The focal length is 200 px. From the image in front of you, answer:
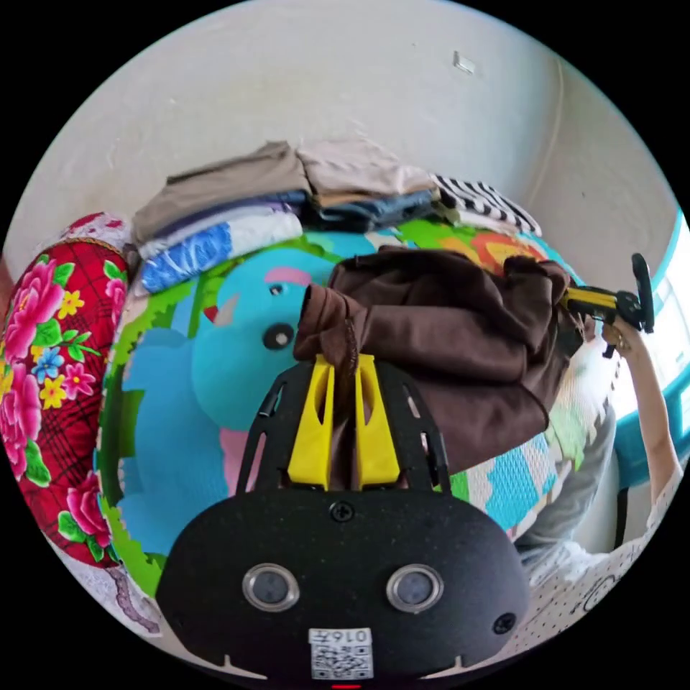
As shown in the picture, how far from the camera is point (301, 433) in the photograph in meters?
0.073

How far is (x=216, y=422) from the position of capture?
26.3 centimetres

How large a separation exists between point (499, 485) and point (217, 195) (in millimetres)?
802

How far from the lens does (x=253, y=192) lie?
378 mm

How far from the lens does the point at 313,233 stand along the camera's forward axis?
529 mm

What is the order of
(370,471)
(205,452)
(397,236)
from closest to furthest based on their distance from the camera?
(370,471) < (205,452) < (397,236)

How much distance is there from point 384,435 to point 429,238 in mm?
643

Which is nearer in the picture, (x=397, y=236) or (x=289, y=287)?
(x=289, y=287)

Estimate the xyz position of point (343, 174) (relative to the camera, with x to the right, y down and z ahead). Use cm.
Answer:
(-0.9, -49.7, 44.1)

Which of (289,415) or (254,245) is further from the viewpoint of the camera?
(254,245)

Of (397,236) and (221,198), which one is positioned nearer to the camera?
(221,198)

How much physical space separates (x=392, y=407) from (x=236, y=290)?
1.492 ft

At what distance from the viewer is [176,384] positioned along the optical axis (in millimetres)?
288

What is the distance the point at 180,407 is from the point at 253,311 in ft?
0.748

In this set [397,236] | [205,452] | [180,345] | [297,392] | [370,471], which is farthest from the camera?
[397,236]

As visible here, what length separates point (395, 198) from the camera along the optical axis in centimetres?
46.4

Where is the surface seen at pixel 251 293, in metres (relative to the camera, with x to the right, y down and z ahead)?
(-0.209, -0.125, 0.403)

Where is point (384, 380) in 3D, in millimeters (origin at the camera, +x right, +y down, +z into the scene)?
(18, 15, 99)

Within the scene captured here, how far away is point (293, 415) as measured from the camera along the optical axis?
0.081 m

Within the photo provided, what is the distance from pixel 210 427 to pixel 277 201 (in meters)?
0.548

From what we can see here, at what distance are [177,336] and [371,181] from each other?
0.615 m

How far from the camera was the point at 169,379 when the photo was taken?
0.959ft

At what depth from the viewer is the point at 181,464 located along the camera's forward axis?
0.726 ft
